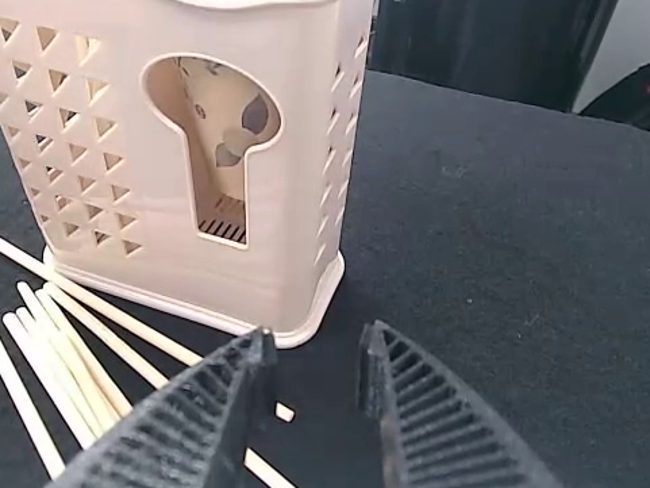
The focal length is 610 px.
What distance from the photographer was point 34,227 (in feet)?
1.043

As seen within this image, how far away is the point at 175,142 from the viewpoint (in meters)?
0.218

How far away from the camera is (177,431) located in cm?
9.8

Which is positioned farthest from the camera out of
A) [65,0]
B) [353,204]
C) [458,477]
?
[353,204]

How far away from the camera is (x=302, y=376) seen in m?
0.266

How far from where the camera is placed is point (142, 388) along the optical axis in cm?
25.4

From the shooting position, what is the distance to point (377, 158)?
1.278ft

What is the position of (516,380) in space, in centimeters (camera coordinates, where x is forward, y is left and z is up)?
(27.1, -8.4, -6.0)

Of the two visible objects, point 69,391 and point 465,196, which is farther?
point 465,196

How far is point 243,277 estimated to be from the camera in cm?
26.0

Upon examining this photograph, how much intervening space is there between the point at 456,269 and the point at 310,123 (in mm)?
151

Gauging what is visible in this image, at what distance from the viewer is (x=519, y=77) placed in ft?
4.262

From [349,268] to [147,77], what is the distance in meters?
0.151

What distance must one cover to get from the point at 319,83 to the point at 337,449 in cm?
14.0

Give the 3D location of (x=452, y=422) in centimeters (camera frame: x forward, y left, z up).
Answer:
(9.9, -2.0, -2.9)

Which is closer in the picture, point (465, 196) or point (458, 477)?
point (458, 477)

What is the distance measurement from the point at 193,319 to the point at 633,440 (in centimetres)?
19.3

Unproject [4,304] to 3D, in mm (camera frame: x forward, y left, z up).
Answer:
(278, 145, -28)

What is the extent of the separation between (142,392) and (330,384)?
0.078 metres

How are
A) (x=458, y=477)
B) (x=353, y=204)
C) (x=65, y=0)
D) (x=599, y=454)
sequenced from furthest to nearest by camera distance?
1. (x=353, y=204)
2. (x=599, y=454)
3. (x=65, y=0)
4. (x=458, y=477)

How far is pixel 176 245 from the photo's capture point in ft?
0.849

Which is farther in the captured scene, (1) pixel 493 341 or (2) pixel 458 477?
(1) pixel 493 341

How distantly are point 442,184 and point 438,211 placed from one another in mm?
27
